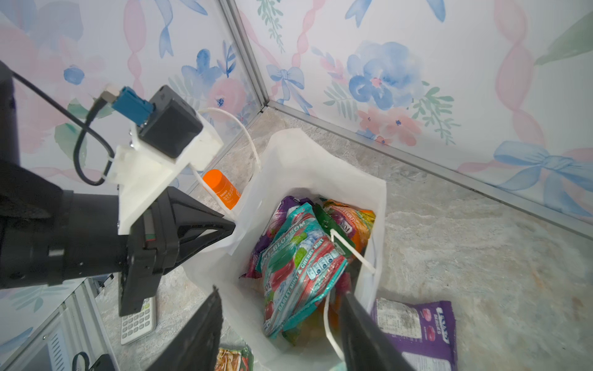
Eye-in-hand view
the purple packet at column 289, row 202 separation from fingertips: 24.4cm
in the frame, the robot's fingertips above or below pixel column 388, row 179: below
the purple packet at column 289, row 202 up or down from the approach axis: down
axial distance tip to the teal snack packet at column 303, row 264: 11.8cm
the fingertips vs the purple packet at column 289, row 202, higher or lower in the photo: lower
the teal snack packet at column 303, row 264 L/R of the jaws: right
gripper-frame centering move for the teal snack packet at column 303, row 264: right 2.9cm and down 10.1cm
